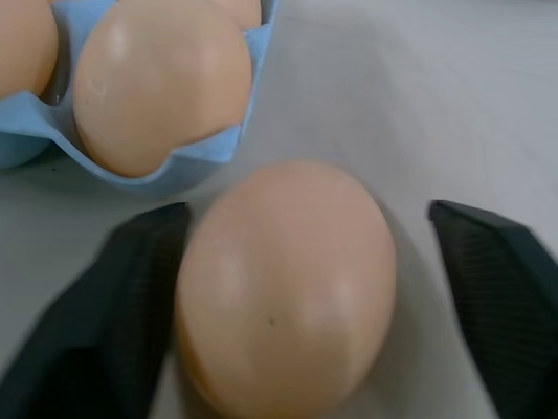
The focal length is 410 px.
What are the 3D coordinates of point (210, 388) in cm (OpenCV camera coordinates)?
(-1.1, 2.9, 7.0)

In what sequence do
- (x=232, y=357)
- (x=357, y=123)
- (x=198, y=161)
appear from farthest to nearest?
1. (x=357, y=123)
2. (x=198, y=161)
3. (x=232, y=357)

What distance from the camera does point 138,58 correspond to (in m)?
0.09

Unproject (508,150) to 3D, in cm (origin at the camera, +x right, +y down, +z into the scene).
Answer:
(7.9, -2.0, 14.0)

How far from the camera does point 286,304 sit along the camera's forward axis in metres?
0.07

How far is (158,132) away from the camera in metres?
0.09

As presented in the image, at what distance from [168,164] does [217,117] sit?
0.02 metres

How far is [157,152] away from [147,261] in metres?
0.03

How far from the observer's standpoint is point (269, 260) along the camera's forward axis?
70 millimetres

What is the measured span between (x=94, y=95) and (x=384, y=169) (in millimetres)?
84

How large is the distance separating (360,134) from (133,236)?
0.298 feet

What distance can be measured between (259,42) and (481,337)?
9.7cm

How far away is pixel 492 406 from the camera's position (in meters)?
0.07

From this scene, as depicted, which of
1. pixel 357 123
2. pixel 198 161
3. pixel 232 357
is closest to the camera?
pixel 232 357

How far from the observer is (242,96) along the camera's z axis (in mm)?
102

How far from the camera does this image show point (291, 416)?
6.8 centimetres

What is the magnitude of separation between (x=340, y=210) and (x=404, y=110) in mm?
90

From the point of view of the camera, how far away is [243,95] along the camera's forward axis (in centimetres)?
10.3

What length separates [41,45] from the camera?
10.3 cm

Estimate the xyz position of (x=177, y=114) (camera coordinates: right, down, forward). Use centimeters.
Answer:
(-2.2, -2.1, 9.2)

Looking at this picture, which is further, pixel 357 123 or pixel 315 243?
pixel 357 123

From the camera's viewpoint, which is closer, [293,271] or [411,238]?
[293,271]

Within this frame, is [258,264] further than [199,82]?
No
